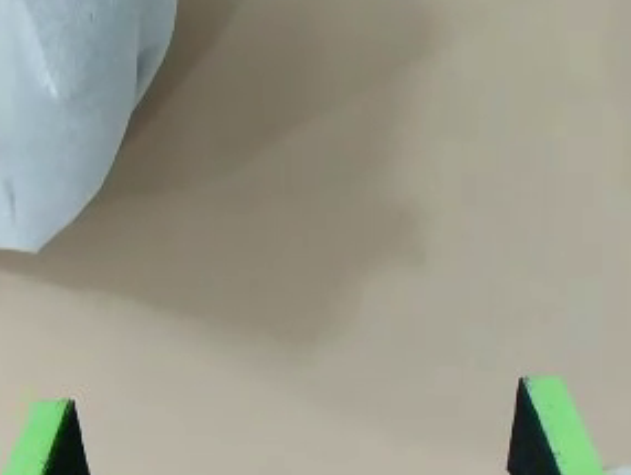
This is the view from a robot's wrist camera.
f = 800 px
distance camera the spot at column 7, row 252 0.490 m
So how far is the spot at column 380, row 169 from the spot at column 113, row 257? 0.172 m
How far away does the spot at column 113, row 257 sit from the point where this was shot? 0.481 m
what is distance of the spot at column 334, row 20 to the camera 0.497 m
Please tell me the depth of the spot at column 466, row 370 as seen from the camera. 0.442 m
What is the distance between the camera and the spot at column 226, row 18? 0.507 m
